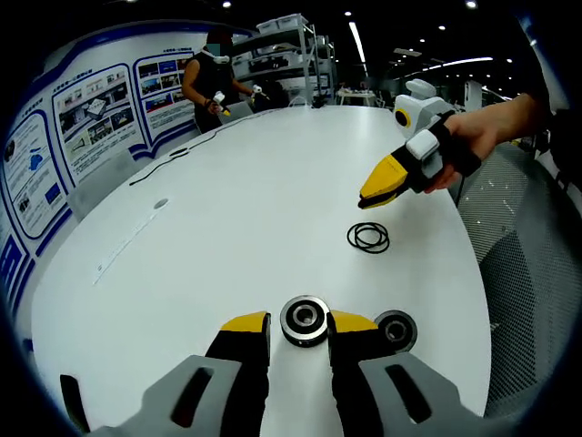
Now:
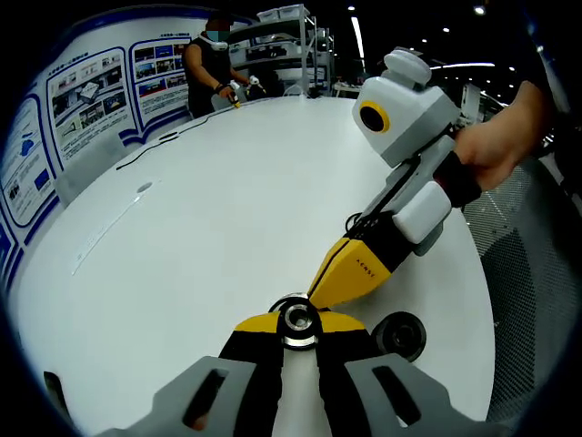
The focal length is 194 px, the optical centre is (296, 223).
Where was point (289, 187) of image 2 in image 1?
[296, 200]
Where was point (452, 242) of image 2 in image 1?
[450, 245]
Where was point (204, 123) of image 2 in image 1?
[212, 138]
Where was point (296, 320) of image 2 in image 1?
[303, 319]
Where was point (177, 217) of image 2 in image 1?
[194, 231]
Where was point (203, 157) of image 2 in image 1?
[214, 174]
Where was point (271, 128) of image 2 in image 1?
[278, 142]
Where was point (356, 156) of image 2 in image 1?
[359, 166]
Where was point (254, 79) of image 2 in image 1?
[257, 88]
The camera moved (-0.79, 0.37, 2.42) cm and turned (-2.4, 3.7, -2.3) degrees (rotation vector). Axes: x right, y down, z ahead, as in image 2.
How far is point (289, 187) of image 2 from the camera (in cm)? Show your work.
Same point in image 1: (296, 200)
Lens distortion: small
With the camera's turn undone = (296, 200) rotated by (2.4, -3.7, 2.3) degrees = (285, 191)
Parallax in x = 285 - 289 = -4 px, too small to triangulate
Depth ≈ 27.8 cm
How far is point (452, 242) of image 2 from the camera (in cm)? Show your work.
Same point in image 1: (450, 245)
Lens distortion: too large to triangulate
Depth ≈ 18.3 cm
